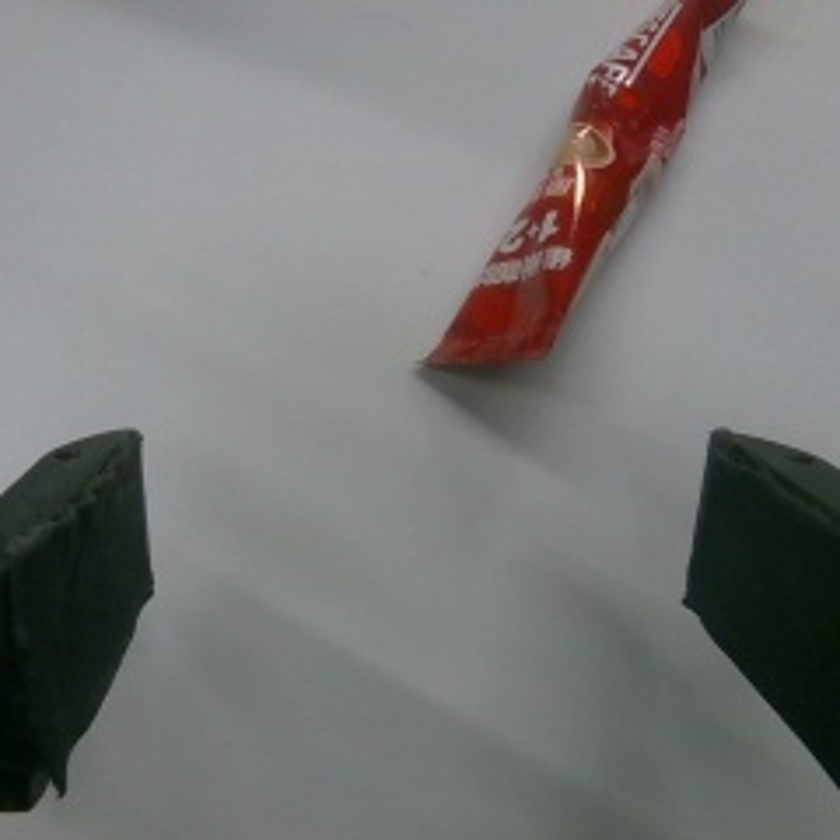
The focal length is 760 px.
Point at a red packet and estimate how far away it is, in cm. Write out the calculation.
Position in the image: (624, 131)
Opposite edges: (555, 164), (634, 209)
Span in the image = sqrt((634 - 555)**2 + (209 - 164)**2) = 91 px
Physical span ~ 1.8 cm
Depth = focal length * physical span / span in the image = 760 * 1.8 / 91 = 15.0 cm
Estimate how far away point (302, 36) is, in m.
0.189
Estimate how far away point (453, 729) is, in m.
0.110
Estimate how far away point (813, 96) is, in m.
0.184
